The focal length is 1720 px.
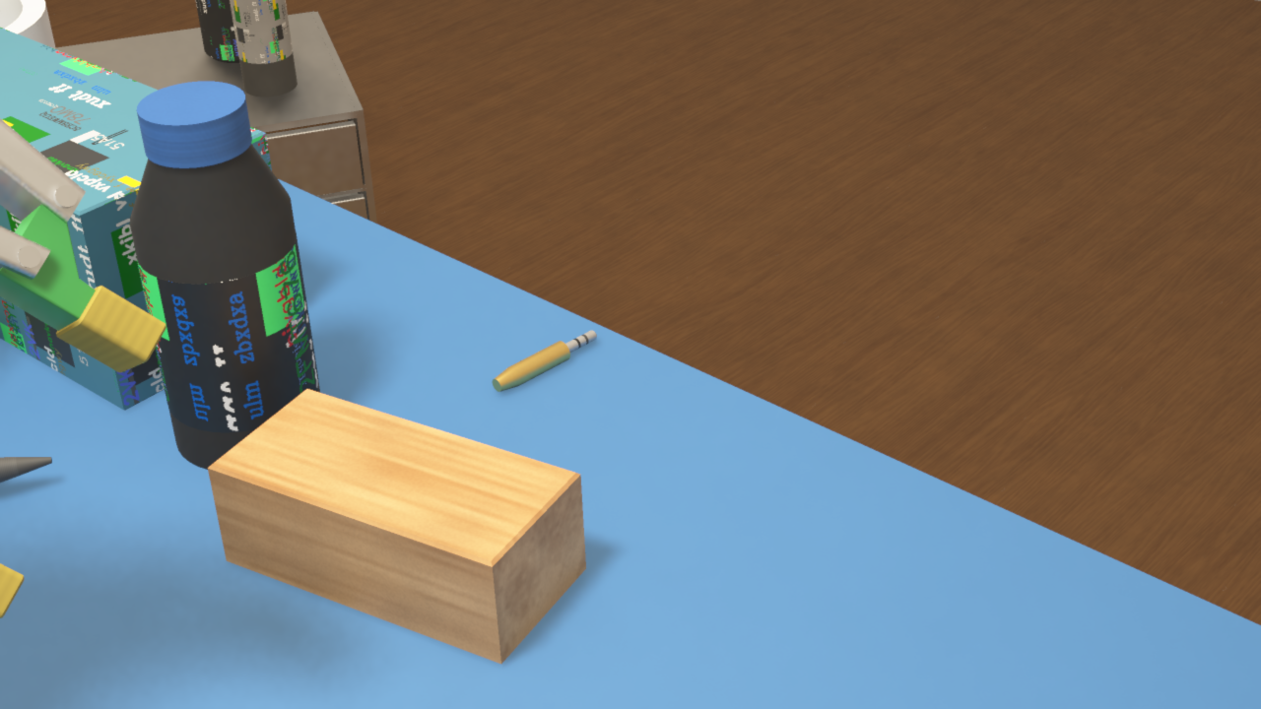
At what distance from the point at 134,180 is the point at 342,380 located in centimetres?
9.2

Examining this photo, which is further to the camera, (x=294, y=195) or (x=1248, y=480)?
(x=1248, y=480)

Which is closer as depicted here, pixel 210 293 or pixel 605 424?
pixel 210 293

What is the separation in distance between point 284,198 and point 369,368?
0.288 ft

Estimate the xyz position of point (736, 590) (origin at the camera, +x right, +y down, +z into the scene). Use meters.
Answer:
(0.029, 0.064, 0.470)

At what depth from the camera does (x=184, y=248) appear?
482 millimetres

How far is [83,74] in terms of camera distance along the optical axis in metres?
0.605

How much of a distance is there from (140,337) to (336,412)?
133 millimetres

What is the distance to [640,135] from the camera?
9.502 feet

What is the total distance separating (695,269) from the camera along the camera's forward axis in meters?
2.507

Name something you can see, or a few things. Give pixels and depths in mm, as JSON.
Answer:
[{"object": "plug", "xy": [540, 362], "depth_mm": 560}]

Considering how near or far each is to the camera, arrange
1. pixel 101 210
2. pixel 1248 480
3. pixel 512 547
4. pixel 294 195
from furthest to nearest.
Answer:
pixel 1248 480
pixel 294 195
pixel 101 210
pixel 512 547

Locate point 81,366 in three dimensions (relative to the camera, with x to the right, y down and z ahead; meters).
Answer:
(-0.178, 0.004, 0.560)

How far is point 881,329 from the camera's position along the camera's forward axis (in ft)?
7.715

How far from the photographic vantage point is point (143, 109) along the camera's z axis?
480mm

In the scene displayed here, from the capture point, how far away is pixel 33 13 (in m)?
0.724

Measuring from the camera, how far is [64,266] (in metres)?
0.354

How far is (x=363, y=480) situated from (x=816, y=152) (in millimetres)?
2418
